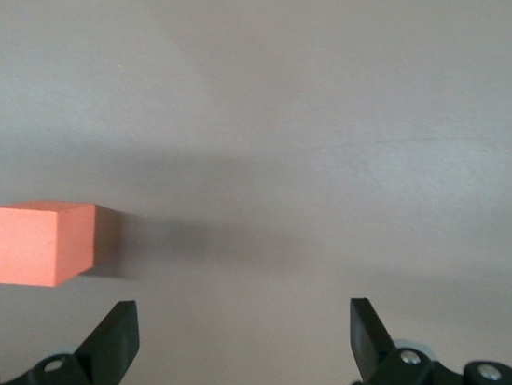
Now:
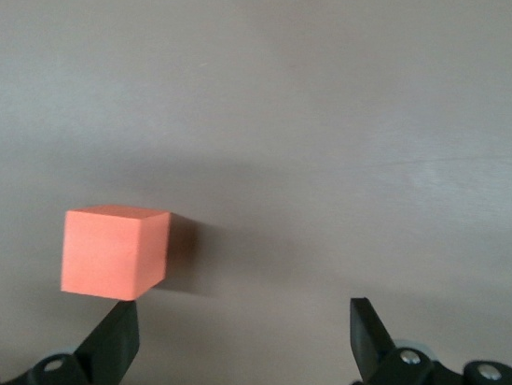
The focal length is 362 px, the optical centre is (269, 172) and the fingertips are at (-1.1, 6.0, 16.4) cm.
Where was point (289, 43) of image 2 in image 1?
[196, 42]
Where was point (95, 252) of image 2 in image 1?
[17, 244]
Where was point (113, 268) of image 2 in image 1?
[34, 258]
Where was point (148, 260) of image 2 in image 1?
[72, 249]
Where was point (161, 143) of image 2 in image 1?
[84, 140]
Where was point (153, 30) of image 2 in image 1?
[69, 33]
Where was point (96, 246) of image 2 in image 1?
[17, 238]
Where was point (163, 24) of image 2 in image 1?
[78, 28]
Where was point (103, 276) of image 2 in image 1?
[25, 266]
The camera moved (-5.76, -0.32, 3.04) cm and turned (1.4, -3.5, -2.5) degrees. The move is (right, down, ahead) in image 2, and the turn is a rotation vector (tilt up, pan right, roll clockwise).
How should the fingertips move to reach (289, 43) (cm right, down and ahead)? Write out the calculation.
In image 1: (196, 42)
Lens distortion: small
Without the rotation = (196, 42) rotated by (-1.4, 3.5, 2.5) degrees = (225, 51)
Parallax in x = 225 - 289 = -64 px
Pixels from centre = 225 - 269 = -44 px
Depth = (focal length · move right - pixels from centre · move ahead) / parallax = (362 · (-5.76) - (-44) · 3.04) / (-64) = (-2085.12 - (-133.76)) / (-64) = -1951.36 / (-64) = 30.5 cm
Right of the camera = (x - centre x) · depth / focal length = (289 - 269) · 30.5 / 362 = 1.7 cm
Down from the camera = (y - centre y) · depth / focal length = (43 - 172) · 30.5 / 362 = -10.9 cm
Offset = (right, down, depth) - fingertips = (1.7, -10.9, 30.5) - (-1.1, 6.0, 16.4) = (2.8, -16.9, 14.1) cm
Is that point where the fingertips would close? no
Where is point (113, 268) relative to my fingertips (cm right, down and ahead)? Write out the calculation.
In image 1: (34, 258)
Lens distortion: small
Without the rotation = (34, 258) rotated by (-1.4, 3.5, 2.5) degrees = (60, 254)
Parallax in x = 60 - 113 = -53 px
Pixels from centre = 60 - 269 = -209 px
Depth = (focal length · move right - pixels from centre · move ahead) / parallax = (362 · (-5.76) - (-209) · 3.04) / (-53) = (-2085.12 - (-635.36)) / (-53) = -1449.76 / (-53) = 27.4 cm
Right of the camera = (x - centre x) · depth / focal length = (113 - 269) · 27.4 / 362 = -11.8 cm
Down from the camera = (y - centre y) · depth / focal length = (268 - 172) · 27.4 / 362 = 7.3 cm
Offset = (right, down, depth) - fingertips = (-11.8, 7.3, 27.4) - (-1.1, 6.0, 16.4) = (-10.7, 1.3, 11.0) cm
Is that point where the fingertips would close? no
